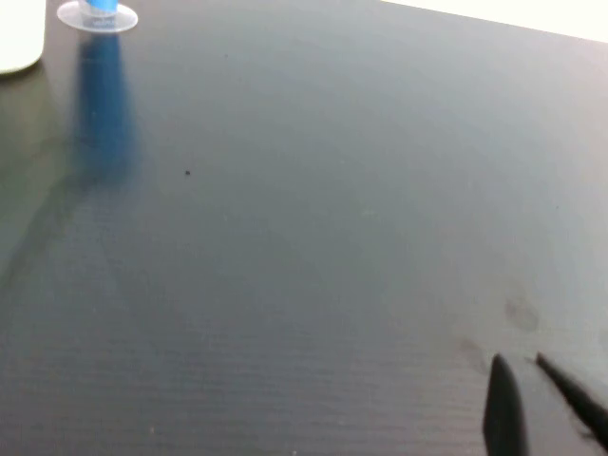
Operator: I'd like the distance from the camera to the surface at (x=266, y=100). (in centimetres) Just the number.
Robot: 38.2
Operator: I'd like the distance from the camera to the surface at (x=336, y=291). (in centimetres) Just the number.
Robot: 25.7
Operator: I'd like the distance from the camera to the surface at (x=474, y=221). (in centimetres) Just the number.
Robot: 32.5
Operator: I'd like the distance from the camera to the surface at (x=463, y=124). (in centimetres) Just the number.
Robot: 41.8
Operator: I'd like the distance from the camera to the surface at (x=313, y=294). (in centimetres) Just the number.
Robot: 25.2
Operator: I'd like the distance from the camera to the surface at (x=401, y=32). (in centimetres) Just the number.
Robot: 53.3
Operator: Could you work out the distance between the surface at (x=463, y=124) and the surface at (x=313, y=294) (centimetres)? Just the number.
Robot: 22.8
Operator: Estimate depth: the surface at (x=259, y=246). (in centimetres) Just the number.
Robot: 26.9
